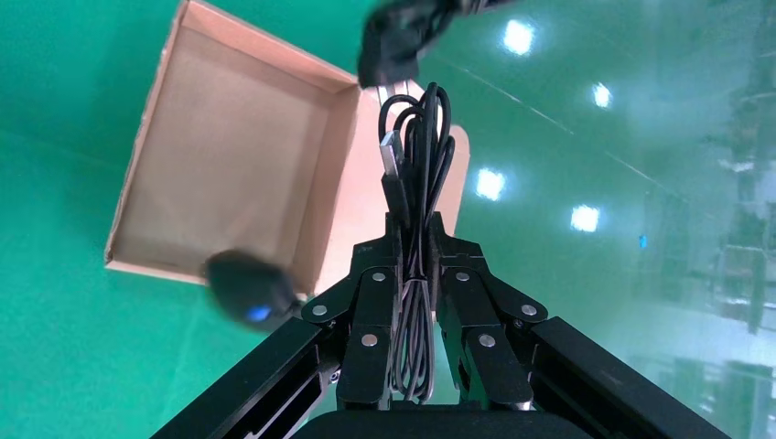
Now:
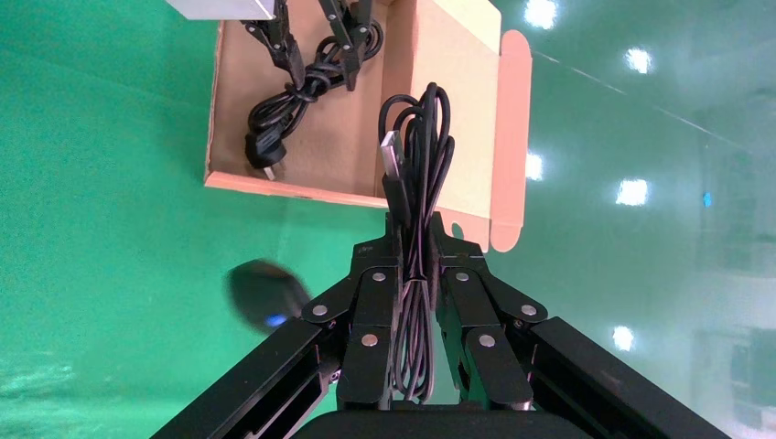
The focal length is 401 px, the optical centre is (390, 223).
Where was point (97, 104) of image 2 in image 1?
[9, 158]
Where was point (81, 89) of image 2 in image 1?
out of view
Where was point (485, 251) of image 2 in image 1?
hidden
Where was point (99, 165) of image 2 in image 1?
out of view
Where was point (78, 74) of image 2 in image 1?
out of view
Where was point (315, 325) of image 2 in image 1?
on the gripper
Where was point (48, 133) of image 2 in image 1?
out of view
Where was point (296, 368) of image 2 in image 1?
on the gripper
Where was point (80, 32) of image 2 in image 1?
out of view
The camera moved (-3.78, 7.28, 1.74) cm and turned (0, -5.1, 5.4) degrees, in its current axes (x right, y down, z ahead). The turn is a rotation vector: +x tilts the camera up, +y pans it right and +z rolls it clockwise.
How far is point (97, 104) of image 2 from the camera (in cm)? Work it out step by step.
In image 1: (9, 158)
Lens distortion: small
Without the rotation = (9, 158) rotated by (0, 5.1, -5.4) degrees = (68, 195)
Shift in y = 195 - 104 = 91 px
Pixels from centre = 195 - 223 = -28 px
Depth = (focal length * move down - pixels from centre * move ahead) / shift = (401 * 7.28 - (-28) * 1.74) / 91 = (2919.28 - (-48.72)) / 91 = 2968 / 91 = 32.6 cm
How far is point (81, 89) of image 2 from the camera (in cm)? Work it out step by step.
In image 1: out of view, so can't triangulate
Estimated depth ~ 31.7 cm
